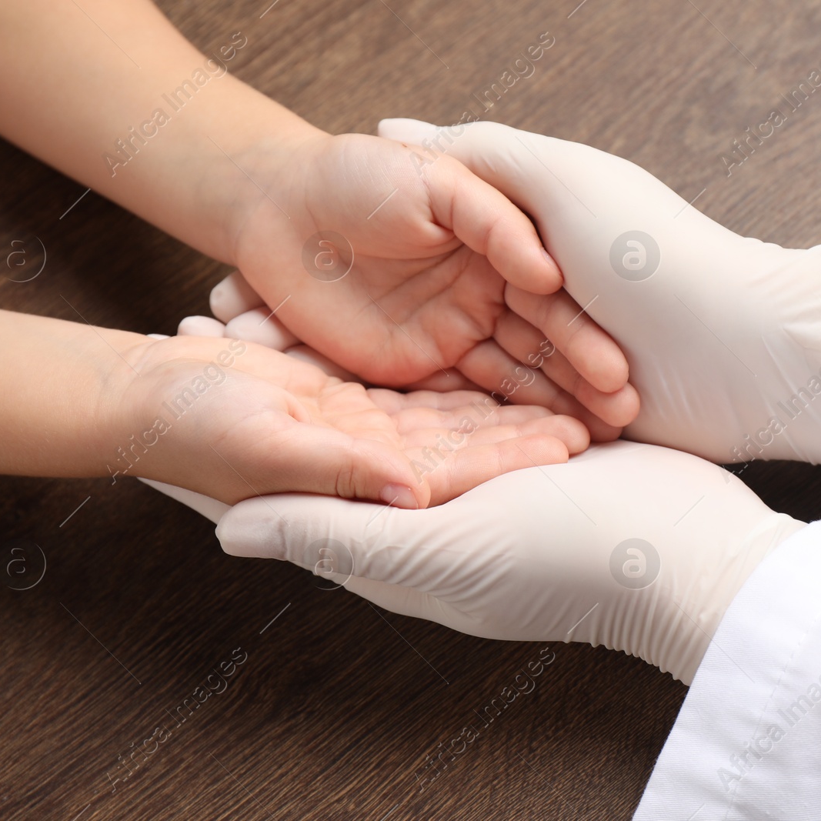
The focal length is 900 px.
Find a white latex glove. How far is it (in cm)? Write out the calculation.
Position in the image: (541, 550)
Edge pixels: (177, 496), (802, 525)
Apparent size = sqrt((802 - 177)^2 + (525 - 496)^2) = 626 px
Physical size ≈ 18.5 cm
Depth = focal length * physical size / apparent size = 900 * 18.5 / 626 = 26.6 cm
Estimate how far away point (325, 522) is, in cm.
25.9
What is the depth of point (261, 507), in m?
0.262
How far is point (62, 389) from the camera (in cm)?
27.4
